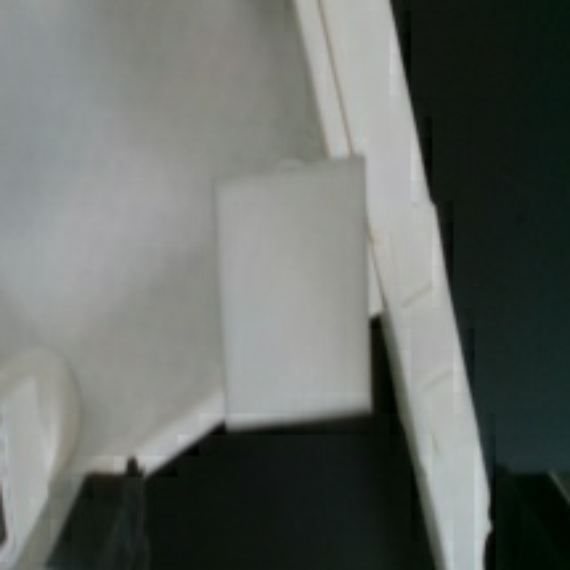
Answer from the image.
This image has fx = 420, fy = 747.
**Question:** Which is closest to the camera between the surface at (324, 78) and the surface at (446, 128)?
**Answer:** the surface at (324, 78)

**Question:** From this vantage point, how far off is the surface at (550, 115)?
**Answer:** 16.4 centimeters

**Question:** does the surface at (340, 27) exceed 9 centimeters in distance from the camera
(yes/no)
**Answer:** yes

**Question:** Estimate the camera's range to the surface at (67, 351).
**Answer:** 17.6 centimeters

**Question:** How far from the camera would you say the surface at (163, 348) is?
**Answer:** 17.5 centimeters

